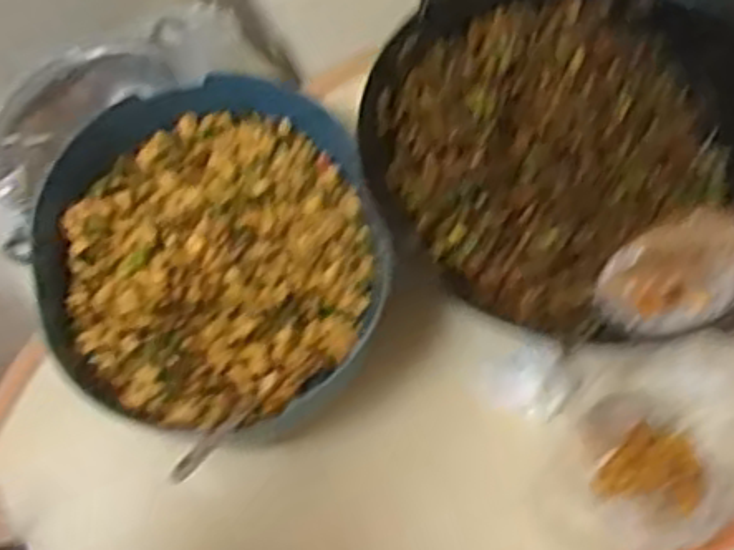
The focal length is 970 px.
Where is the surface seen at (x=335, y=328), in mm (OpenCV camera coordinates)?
(-25, 43, 783)

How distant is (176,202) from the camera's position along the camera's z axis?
75.6 centimetres

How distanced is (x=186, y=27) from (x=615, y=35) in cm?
61.1

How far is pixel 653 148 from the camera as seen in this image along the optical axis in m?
0.81

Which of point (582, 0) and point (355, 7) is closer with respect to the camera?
point (582, 0)

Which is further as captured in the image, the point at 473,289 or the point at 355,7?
the point at 355,7

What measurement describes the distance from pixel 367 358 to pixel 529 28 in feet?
1.00

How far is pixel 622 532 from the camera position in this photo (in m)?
0.67

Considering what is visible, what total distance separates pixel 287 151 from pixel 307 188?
38 millimetres

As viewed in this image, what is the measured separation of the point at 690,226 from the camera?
674 millimetres

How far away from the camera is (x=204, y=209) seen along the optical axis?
74.9cm

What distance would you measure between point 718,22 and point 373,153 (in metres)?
0.30

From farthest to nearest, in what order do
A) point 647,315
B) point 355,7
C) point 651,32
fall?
1. point 355,7
2. point 651,32
3. point 647,315

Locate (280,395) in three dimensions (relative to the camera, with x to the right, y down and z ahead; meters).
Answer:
(-0.065, 0.091, 0.739)

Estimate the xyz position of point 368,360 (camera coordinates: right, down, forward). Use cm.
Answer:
(0.1, 6.5, 73.6)

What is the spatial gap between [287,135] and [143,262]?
15.8 centimetres

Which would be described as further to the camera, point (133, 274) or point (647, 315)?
point (133, 274)

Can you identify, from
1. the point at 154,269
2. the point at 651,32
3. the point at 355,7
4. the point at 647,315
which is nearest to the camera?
the point at 647,315

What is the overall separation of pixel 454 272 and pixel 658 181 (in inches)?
8.22

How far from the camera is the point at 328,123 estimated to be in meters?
0.80

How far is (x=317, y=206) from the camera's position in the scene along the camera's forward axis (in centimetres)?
77.6

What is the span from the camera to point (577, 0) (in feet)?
2.60

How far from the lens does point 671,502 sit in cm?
67.5
